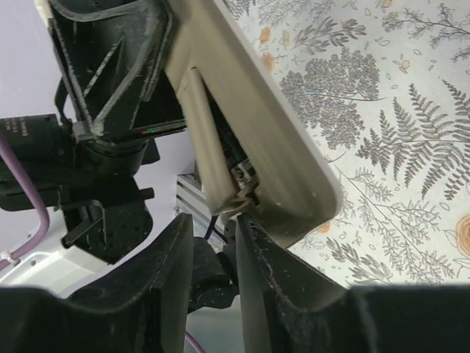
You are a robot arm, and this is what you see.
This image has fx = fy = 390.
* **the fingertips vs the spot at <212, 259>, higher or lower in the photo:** higher
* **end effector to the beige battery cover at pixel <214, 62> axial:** 1.9 in
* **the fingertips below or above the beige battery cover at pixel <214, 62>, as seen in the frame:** below
